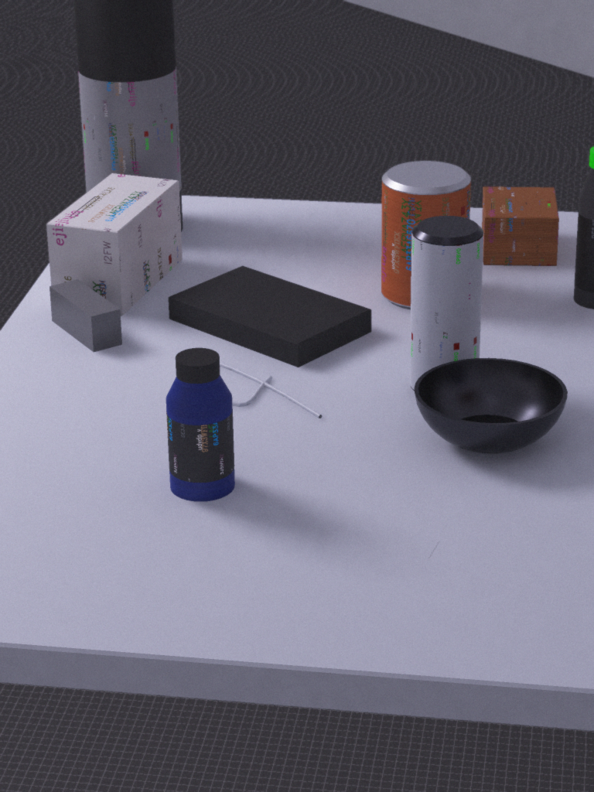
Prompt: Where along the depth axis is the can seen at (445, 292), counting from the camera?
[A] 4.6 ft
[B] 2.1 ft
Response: [A]

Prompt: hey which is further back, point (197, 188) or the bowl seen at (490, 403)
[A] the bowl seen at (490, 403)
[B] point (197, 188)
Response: [B]

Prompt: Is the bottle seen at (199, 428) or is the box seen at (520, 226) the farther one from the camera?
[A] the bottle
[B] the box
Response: [B]

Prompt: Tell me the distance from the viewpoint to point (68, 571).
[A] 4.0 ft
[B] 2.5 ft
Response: [A]

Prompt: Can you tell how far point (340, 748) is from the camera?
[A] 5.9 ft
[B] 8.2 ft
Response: [B]

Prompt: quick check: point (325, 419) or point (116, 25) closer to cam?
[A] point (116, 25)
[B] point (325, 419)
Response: [B]

